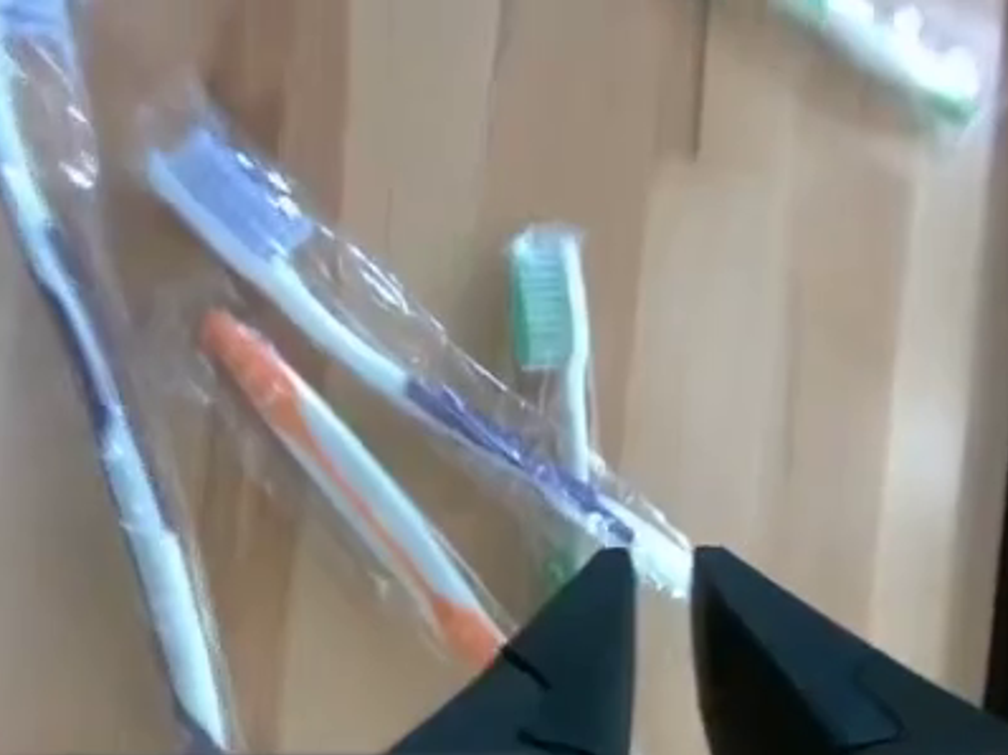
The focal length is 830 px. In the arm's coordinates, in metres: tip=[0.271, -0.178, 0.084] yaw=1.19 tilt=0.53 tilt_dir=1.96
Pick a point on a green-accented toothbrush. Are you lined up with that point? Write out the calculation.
Green-accented toothbrush: pixel (545, 249)
Where the gripper would land: (492, 526)
Gap right in the picture ≈ 0.011 m
Gap up in the picture ≈ 0.065 m
Picture right, in the arm's axes = (cos(yaw), sin(yaw)) = (cos(1.19), sin(1.19)) = (0.372, 0.928)
Picture up, in the arm's axes = (-sin(yaw), cos(yaw)) = (-0.928, 0.372)
Move = gap right × picture right + gap up × picture up = 0.011 × (0.372, 0.928) + 0.065 × (-0.928, 0.372) = (-0.056, 0.034) m
Target = tip + move = (0.271, -0.178) + (-0.056, 0.034) = (0.215, -0.144) m
Distance to move = √((-0.056)² + 0.034²) = 0.066 m
Lined up (within 0.02 m)? 0.066 ≥ 0.02, so no
